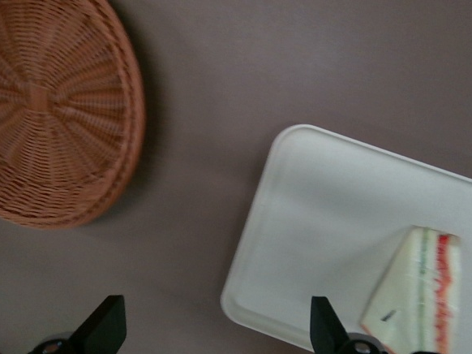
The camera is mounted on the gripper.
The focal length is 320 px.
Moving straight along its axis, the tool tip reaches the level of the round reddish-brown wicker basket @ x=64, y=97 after 22 cm.
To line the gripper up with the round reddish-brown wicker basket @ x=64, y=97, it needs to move 19 cm to the left.
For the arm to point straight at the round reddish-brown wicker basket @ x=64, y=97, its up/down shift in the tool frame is 13 cm up.
